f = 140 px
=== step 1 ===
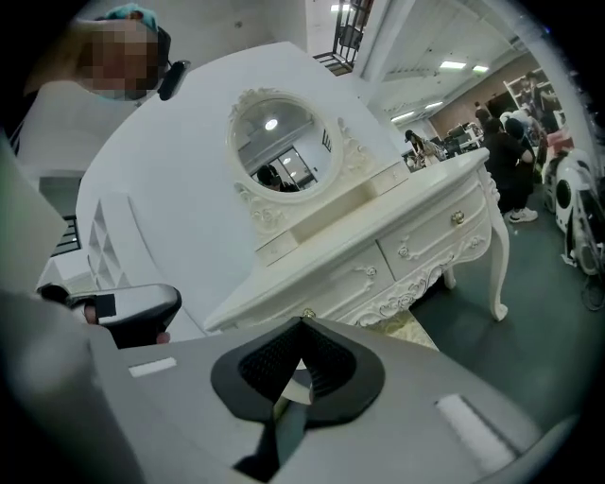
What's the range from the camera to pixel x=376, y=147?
Approx. 550 millimeters
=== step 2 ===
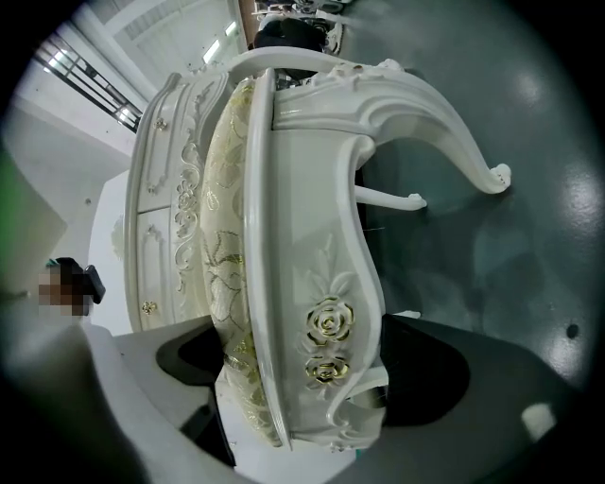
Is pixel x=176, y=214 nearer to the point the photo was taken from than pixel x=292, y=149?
No
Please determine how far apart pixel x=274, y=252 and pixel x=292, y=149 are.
Approx. 64 millimeters
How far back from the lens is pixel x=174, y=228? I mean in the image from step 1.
Approx. 675 millimeters
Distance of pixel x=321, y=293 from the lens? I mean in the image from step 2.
Approx. 78 millimeters
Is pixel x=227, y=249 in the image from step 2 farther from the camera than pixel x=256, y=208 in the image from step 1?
No
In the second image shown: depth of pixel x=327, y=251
Approx. 80 millimeters
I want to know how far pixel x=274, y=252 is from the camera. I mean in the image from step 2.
Approx. 78 millimeters
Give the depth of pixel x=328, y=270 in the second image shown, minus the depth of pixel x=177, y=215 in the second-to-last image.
-579 millimeters
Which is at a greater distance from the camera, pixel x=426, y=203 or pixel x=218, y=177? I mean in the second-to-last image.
Pixel x=218, y=177
